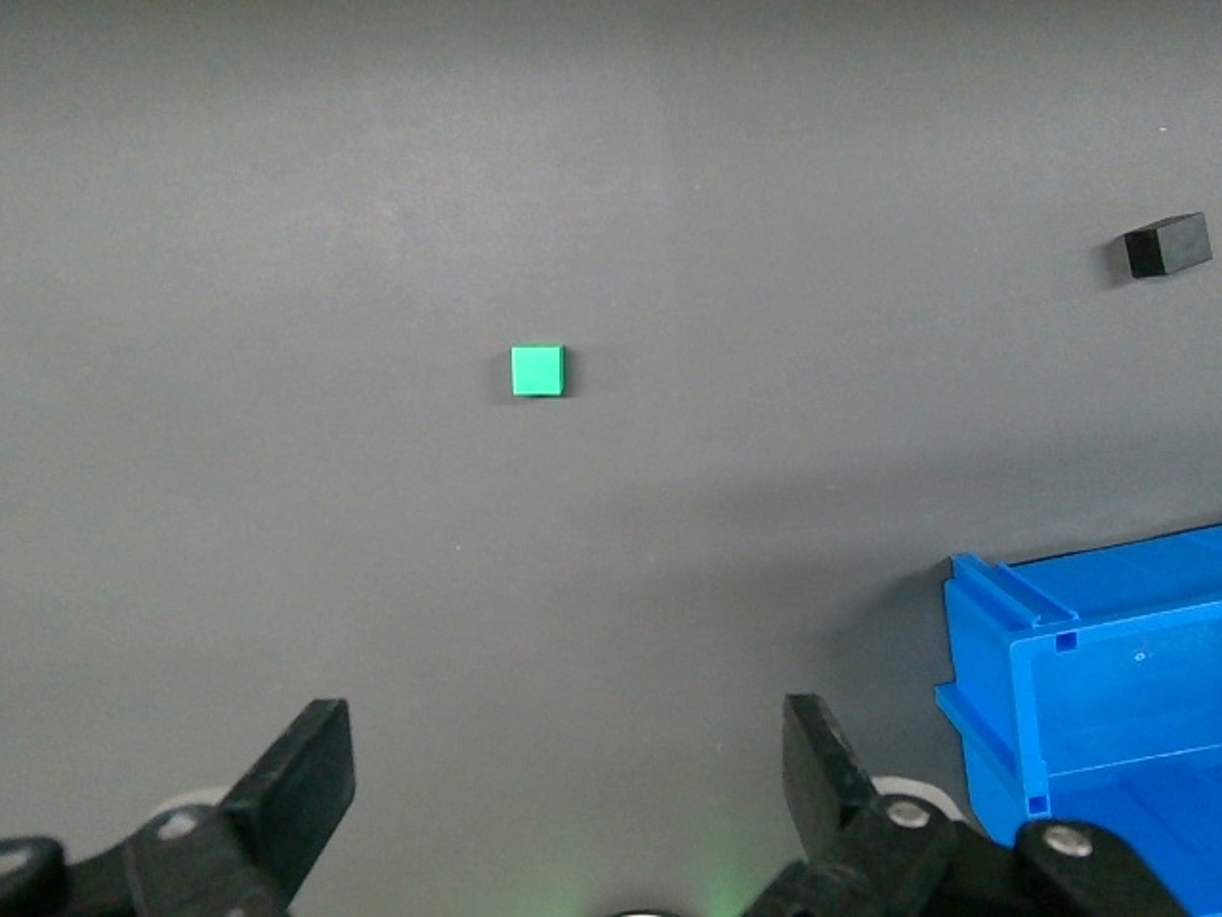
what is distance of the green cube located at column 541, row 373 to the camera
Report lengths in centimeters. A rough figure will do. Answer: About 57 cm
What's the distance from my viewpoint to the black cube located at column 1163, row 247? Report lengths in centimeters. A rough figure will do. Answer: About 54 cm
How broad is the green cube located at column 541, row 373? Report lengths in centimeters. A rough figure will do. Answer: About 4 cm
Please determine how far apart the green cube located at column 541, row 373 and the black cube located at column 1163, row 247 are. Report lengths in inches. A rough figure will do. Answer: About 19 in
